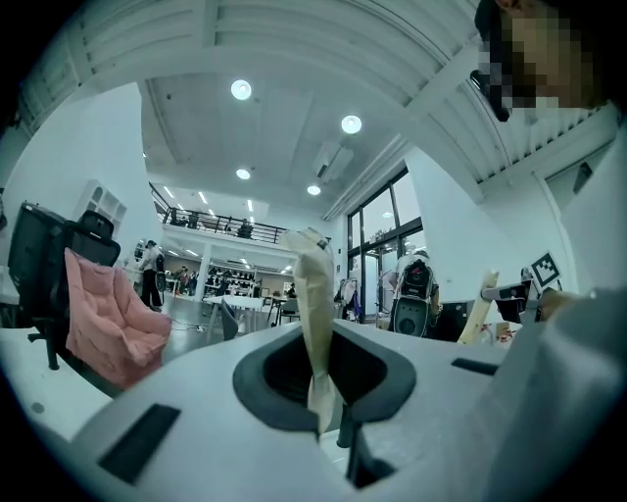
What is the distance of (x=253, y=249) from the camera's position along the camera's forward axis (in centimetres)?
563.0

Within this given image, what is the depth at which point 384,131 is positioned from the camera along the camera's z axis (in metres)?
3.704

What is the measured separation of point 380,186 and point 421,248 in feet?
8.397

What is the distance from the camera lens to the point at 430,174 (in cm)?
260.3

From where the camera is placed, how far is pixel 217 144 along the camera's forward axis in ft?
14.006

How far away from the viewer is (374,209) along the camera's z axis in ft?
16.086

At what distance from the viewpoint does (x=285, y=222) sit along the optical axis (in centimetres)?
674.0

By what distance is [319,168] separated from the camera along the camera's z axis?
4.378 metres

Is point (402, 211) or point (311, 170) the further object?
point (311, 170)

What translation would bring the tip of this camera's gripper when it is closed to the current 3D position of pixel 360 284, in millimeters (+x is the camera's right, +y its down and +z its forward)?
(1459, 1196, 4634)

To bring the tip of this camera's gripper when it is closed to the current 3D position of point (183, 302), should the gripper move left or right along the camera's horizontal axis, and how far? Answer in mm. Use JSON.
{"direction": "left", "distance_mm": 4388}

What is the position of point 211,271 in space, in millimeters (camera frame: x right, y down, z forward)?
(-4086, 921, 5012)

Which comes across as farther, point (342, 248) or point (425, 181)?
point (342, 248)

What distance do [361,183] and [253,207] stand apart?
212.37 inches

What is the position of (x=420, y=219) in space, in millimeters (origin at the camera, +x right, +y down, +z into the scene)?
(2470, -671, 3035)

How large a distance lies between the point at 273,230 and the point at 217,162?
3842mm

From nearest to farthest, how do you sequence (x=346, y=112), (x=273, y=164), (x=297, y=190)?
(x=346, y=112) < (x=273, y=164) < (x=297, y=190)

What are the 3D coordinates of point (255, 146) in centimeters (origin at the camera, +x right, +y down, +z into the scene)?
(-223.0, -370.2, 457.1)

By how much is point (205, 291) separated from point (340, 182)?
694.6 centimetres

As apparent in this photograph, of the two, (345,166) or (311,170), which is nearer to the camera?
(345,166)

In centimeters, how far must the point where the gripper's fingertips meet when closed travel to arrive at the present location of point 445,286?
308.5

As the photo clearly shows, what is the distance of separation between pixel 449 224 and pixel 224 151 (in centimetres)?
725.4

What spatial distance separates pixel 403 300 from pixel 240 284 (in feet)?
18.658

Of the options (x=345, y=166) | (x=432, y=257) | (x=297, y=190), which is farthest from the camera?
(x=297, y=190)

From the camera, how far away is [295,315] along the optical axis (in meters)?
3.022

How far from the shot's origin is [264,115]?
3529mm

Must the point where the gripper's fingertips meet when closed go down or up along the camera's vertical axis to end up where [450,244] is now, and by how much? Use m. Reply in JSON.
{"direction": "up", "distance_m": 0.105}
